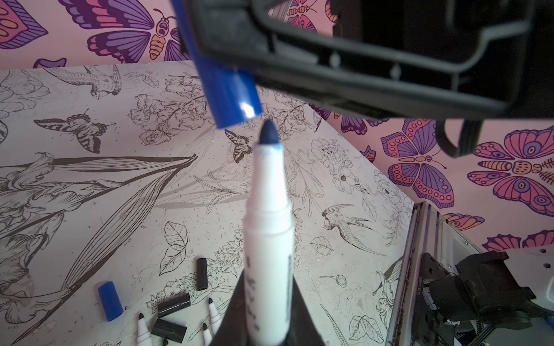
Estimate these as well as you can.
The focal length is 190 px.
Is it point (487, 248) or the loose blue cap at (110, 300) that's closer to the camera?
loose blue cap at (110, 300)
